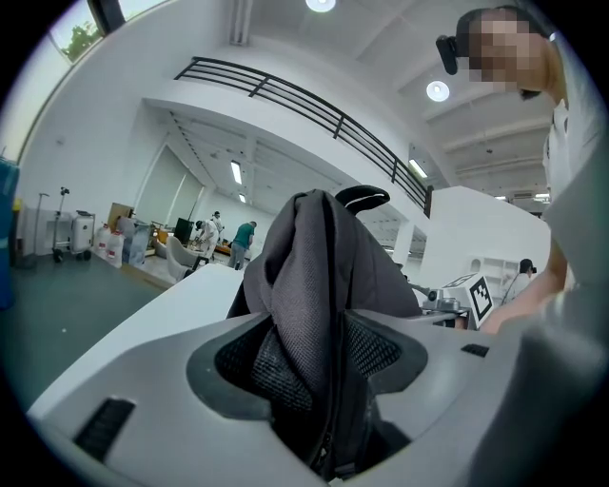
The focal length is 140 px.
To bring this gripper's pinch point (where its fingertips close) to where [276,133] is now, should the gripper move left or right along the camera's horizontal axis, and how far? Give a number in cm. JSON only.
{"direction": "left", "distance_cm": 38.4}

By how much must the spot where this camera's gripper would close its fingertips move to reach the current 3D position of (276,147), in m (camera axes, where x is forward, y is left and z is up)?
(2.127, 0.503, 1.711)

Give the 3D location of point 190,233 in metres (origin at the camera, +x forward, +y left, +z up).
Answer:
(3.866, 3.623, 0.264)

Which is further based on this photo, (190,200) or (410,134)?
(190,200)

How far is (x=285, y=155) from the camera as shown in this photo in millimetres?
2395

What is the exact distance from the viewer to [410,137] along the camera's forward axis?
9.740ft

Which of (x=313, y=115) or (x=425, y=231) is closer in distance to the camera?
(x=313, y=115)

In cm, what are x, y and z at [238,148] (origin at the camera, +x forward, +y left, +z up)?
(254.8, 139.1, 196.0)

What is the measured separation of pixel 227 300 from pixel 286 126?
85.15 inches

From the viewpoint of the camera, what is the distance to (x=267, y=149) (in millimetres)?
2351

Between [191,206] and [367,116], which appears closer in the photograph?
[367,116]

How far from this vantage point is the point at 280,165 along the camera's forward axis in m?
2.800

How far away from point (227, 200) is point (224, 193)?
0.323 m

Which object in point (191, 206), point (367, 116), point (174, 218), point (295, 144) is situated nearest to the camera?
point (295, 144)

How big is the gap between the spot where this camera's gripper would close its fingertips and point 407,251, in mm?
3330

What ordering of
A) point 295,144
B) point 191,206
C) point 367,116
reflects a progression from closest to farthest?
point 295,144 → point 367,116 → point 191,206

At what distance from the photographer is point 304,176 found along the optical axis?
297.3 centimetres

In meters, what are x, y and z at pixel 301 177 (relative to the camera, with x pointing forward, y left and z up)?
(3.059, 0.076, 1.452)

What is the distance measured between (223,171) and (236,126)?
2.961m

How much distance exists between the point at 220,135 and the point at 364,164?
2.763 metres

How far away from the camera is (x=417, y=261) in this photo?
15.350ft

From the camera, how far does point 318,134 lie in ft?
5.971

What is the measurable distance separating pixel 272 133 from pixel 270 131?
0.037 metres

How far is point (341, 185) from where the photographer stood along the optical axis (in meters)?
2.831

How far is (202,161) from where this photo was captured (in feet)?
11.608

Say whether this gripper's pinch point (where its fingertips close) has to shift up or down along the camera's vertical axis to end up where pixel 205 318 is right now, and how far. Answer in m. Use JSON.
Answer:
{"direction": "down", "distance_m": 0.185}

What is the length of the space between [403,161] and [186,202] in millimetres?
6864
